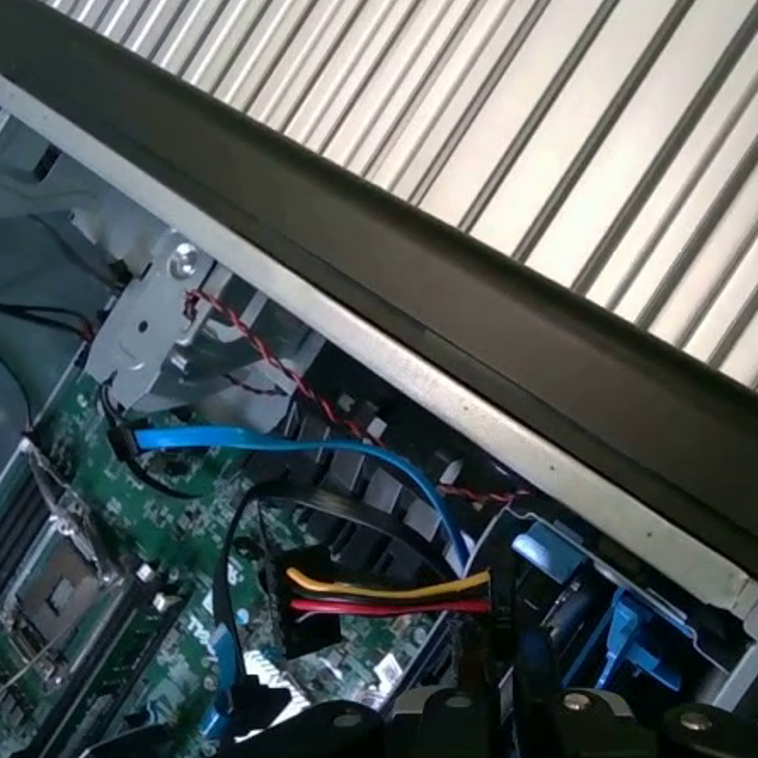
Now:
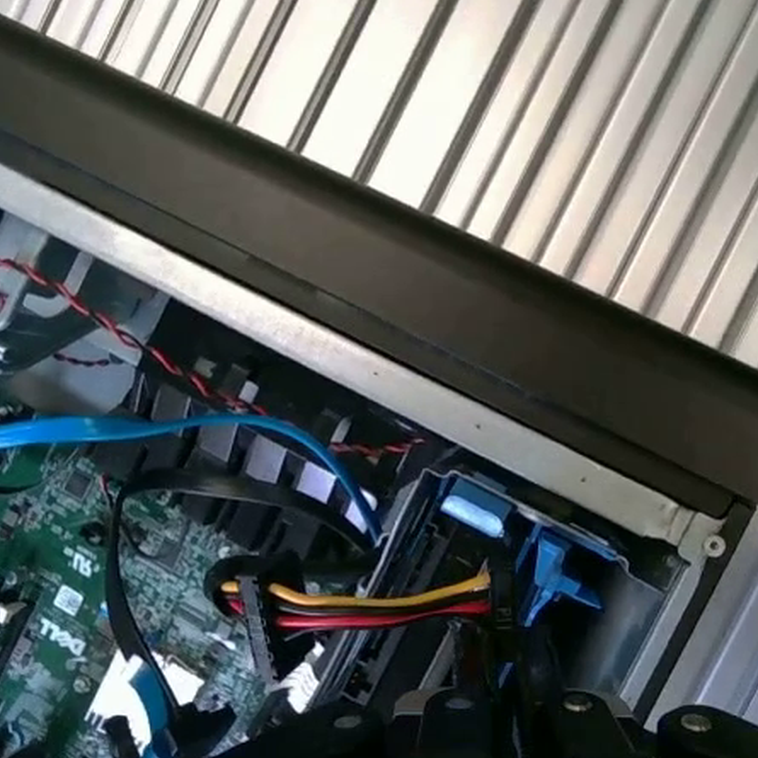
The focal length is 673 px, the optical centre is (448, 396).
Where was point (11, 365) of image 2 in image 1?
[189, 375]
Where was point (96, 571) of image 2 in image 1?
[240, 581]
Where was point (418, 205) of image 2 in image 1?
[571, 282]
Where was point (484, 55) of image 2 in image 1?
[652, 147]
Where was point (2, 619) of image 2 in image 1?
[160, 607]
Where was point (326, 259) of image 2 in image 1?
[439, 304]
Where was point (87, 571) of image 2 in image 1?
[233, 580]
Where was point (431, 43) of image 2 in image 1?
[602, 137]
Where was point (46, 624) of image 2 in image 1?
[194, 621]
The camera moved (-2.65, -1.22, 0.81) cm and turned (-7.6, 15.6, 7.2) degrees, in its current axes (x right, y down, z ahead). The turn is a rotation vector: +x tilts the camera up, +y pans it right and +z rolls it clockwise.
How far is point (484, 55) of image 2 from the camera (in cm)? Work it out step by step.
In image 1: (652, 147)
Lens distortion: small
Corrected for the turn = (652, 147) rotated by (7.6, -15.6, -7.2) degrees = (431, 38)
Parallax in x = 431 - 484 = -53 px
Pixels from centre = 431 - 448 = -17 px
Depth = (focal length * move right - pixels from centre * move ahead) / parallax = (673 * (-2.65) - (-17) * 0.81) / (-53) = (-1783.45 - (-13.77)) / (-53) = -1769.68 / (-53) = 33.4 cm
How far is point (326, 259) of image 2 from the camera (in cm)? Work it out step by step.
In image 1: (439, 304)
Lens distortion: small
Corrected for the turn = (439, 304) rotated by (7.6, -15.6, -7.2) degrees = (229, 218)
Parallax in x = 229 - 326 = -97 px
Pixels from centre = 229 - 448 = -219 px
Depth = (focal length * move right - pixels from centre * move ahead) / parallax = (673 * (-2.65) - (-219) * 0.81) / (-97) = (-1783.45 - (-177.39)) / (-97) = -1606.06 / (-97) = 16.6 cm
